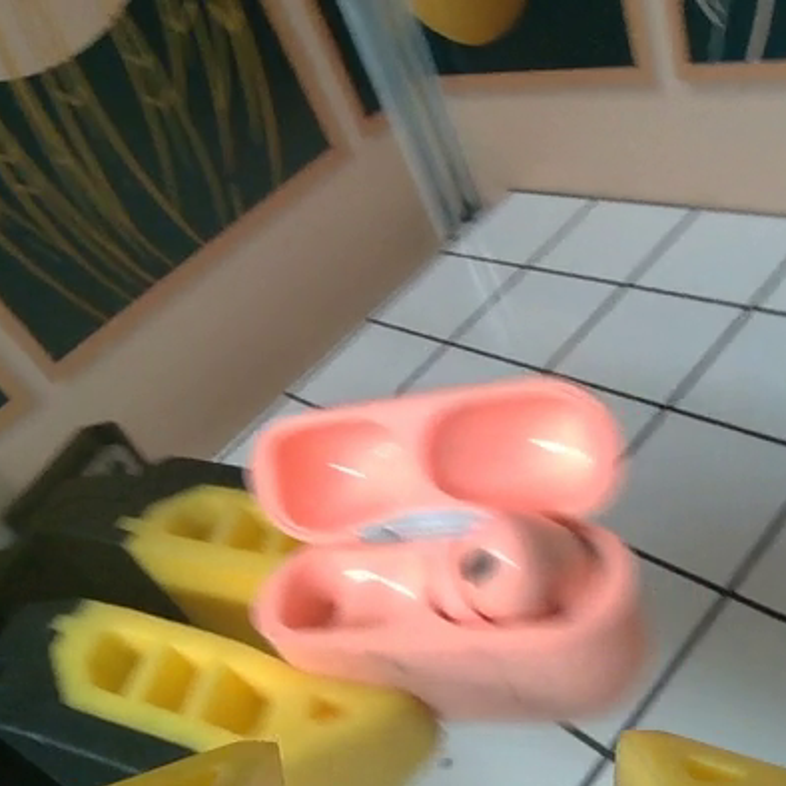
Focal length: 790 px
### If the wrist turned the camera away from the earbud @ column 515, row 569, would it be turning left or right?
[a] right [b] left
b

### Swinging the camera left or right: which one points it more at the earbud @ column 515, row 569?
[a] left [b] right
b

